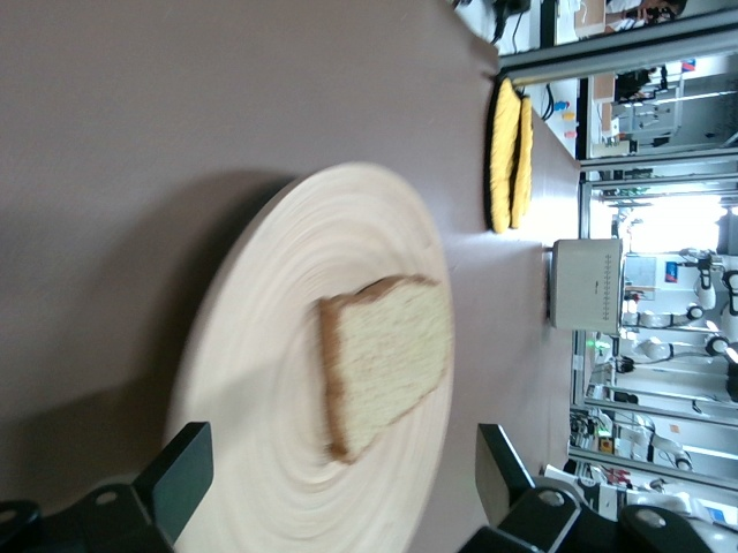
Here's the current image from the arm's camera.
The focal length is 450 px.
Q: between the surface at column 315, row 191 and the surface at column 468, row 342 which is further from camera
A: the surface at column 468, row 342
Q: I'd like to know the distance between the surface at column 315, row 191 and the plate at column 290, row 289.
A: 5.8 centimeters
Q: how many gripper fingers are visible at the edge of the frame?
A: two
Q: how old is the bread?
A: Can't tell its age from a photo.
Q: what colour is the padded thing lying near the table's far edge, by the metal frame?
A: It's yellow with black edging.
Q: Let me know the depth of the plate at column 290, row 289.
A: 26.1 centimeters
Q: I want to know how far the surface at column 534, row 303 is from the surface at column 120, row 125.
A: 98.0 centimeters
